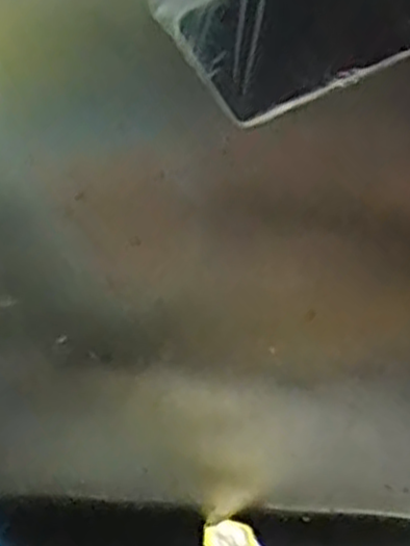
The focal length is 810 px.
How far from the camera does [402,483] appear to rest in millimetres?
657

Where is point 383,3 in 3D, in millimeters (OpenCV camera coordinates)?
(89, -135, 401)

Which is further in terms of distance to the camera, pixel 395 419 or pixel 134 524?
pixel 134 524

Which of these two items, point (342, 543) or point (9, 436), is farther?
point (342, 543)

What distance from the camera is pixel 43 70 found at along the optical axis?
0.500m

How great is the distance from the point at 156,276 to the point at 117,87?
0.142m

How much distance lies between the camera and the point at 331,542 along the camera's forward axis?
2.507 ft

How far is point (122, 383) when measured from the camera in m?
0.640

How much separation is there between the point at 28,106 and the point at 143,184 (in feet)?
0.278

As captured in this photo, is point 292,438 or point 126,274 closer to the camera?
point 126,274

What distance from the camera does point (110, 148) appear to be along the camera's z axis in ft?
1.689

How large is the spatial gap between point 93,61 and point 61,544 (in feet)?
1.420

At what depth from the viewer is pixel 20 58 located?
50.2cm

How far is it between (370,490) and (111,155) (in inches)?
14.03

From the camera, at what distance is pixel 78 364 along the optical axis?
2.067ft

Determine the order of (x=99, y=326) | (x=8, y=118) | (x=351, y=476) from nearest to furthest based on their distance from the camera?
1. (x=8, y=118)
2. (x=99, y=326)
3. (x=351, y=476)

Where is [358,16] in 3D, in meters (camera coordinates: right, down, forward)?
(0.078, -0.131, 0.407)

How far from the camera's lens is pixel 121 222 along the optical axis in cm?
54.6

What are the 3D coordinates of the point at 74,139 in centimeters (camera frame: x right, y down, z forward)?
(-8.2, -8.4, 51.9)

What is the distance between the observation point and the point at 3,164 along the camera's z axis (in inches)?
21.21

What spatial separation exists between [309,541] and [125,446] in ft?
0.717

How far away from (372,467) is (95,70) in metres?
0.381

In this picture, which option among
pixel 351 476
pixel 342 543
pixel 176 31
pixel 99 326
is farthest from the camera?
pixel 342 543
